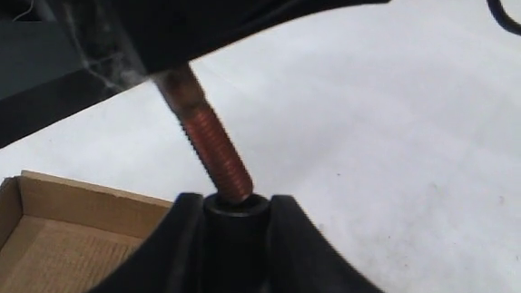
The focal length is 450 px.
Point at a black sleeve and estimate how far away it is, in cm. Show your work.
Pixel: (235, 281)
Edge pixels: (202, 267), (266, 269)
Apparent size = sqrt((266 - 202)^2 + (269 - 267)^2) = 64 px
Actual size: about 1.5 cm
Distance from the camera = focal length * actual size / apparent size = 450 * 1.5 / 64 = 10.5 cm
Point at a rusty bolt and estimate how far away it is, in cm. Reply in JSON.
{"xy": [214, 149], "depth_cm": 10.2}
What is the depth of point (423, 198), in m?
0.40
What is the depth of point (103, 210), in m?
0.32
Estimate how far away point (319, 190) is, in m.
0.39
